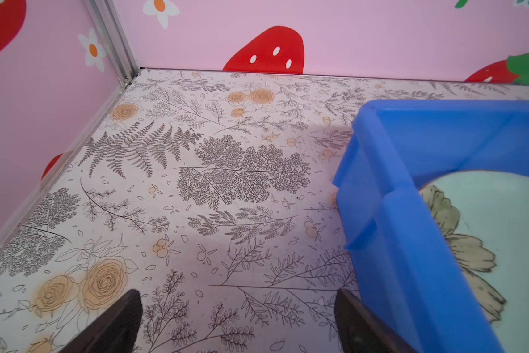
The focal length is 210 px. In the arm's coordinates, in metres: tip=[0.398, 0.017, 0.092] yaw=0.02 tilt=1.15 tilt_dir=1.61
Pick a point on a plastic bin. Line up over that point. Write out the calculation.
Plastic bin: pixel (415, 141)
Going straight down, the gripper lands at: (243, 327)
Offset right in the image ≈ 0.143 m
Offset up in the image ≈ 0.107 m
Image right, in the arm's axes = (cos(yaw), sin(yaw)) = (cos(0.02), sin(0.02)) = (1.000, 0.020)
Image up, in the arm's axes = (-sin(yaw), cos(yaw)) = (-0.020, 1.000)
Move = offset right × image right + offset up × image up = 0.143 × (1.000, 0.020) + 0.107 × (-0.020, 1.000) = (0.141, 0.110) m
New position = tip + move = (0.398, 0.017) + (0.141, 0.110) = (0.539, 0.127) m
Length of the move = √(0.141² + 0.110²) = 0.179 m
Already lined up (within 0.02 m)? 0.179 ≥ 0.02, so no
